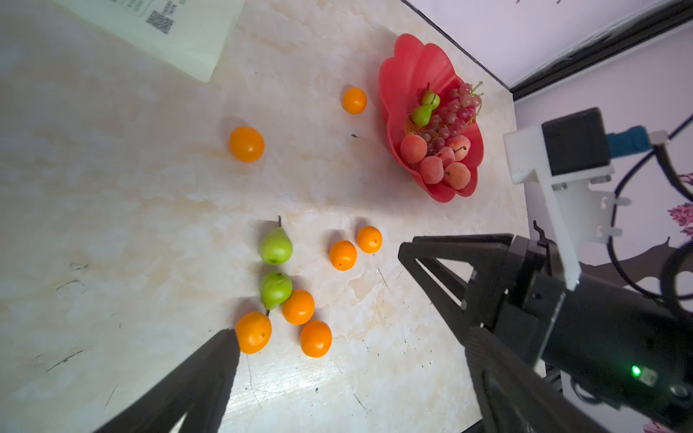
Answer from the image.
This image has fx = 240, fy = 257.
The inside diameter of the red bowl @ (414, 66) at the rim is 9.0 inches.
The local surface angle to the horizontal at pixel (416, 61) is 48 degrees.
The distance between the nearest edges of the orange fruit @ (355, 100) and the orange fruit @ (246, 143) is 5.2 inches.
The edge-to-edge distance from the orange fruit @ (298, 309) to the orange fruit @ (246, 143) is 5.0 inches.
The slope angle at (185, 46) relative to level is 14 degrees.
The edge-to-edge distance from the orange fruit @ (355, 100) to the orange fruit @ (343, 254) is 6.4 inches.
